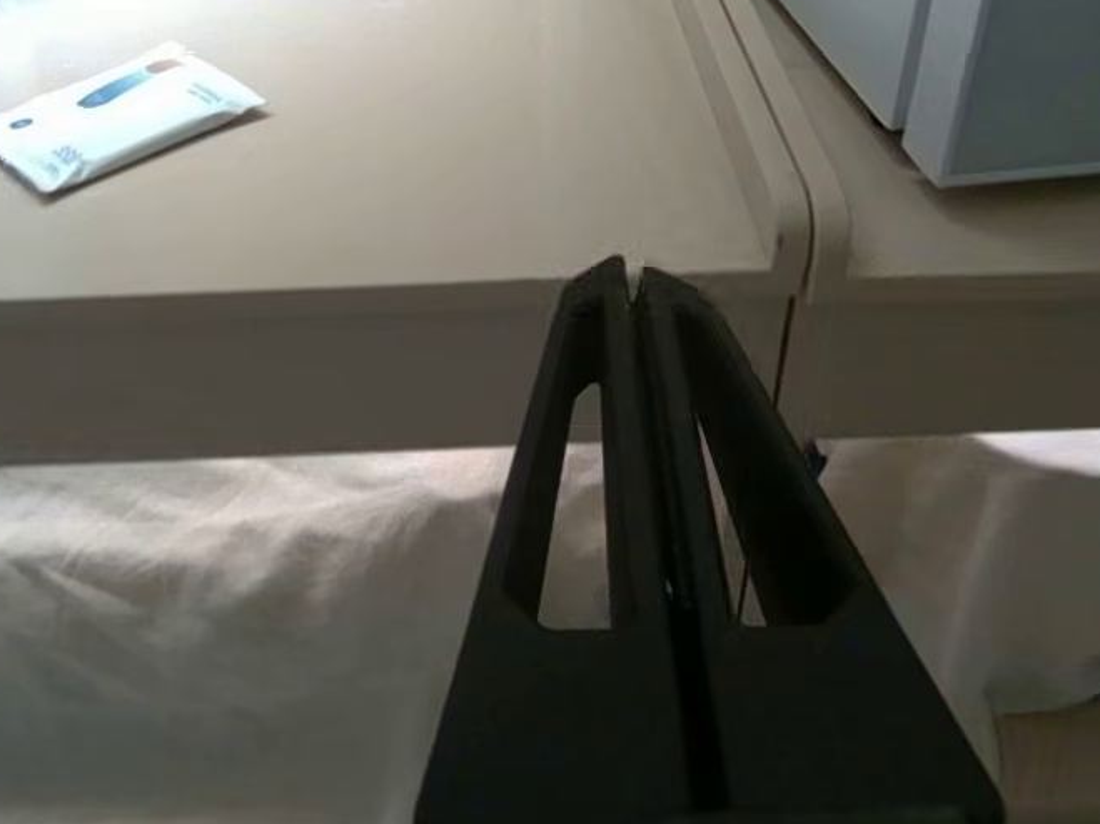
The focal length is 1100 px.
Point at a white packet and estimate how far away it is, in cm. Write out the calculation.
Pixel: (104, 122)
Endpoints: (2, 161), (224, 73)
Size in pixels = sqrt((224 - 2)^2 + (161 - 73)^2) = 239 px
Actual size: about 12.0 cm
Distance = focal length * actual size / size in pixels = 1100 * 12.0 / 239 = 55.2 cm
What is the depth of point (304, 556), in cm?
73.8
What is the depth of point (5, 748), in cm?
78.0
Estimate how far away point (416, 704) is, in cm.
75.9
